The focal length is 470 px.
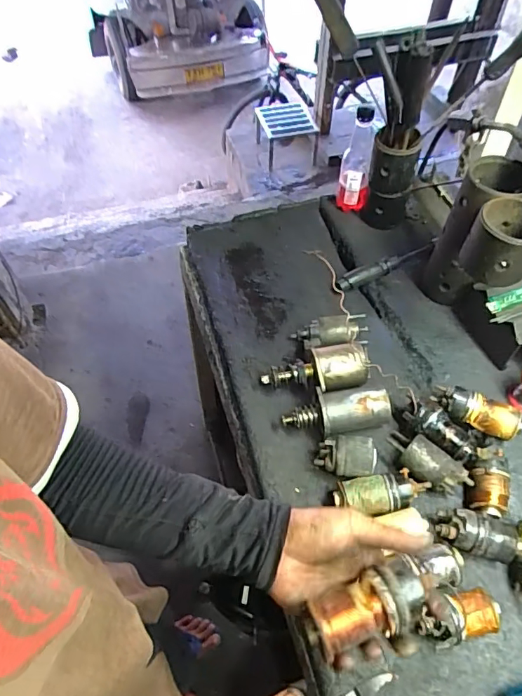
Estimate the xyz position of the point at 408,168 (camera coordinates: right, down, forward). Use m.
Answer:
(0.257, -0.313, 0.811)

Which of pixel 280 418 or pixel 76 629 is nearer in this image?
pixel 76 629

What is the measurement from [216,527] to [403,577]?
0.16 meters

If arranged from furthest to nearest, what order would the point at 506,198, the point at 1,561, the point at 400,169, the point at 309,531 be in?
1. the point at 400,169
2. the point at 506,198
3. the point at 309,531
4. the point at 1,561

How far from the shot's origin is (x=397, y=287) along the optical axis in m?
0.85

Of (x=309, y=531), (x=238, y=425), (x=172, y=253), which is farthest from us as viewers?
(x=172, y=253)

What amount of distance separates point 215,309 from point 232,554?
1.647ft

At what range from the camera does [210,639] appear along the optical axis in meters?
1.24

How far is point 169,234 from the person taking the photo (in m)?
2.68

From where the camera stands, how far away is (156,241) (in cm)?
264.6

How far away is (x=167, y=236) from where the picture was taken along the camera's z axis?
2.65m

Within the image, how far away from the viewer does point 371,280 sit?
2.793 ft

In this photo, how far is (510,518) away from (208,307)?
565mm

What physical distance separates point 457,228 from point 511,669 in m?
0.57

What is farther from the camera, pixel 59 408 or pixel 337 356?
pixel 337 356

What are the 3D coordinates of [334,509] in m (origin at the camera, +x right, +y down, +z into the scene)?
(0.063, 0.140, 0.403)

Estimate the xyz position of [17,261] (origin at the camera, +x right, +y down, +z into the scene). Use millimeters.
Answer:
(-1332, -473, 2548)

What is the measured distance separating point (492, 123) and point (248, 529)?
69.8cm

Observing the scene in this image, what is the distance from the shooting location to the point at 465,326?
80.4 cm

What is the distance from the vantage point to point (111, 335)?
6.195ft

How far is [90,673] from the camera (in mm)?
352

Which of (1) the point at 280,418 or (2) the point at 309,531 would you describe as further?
(1) the point at 280,418

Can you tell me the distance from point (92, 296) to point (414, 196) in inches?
58.26
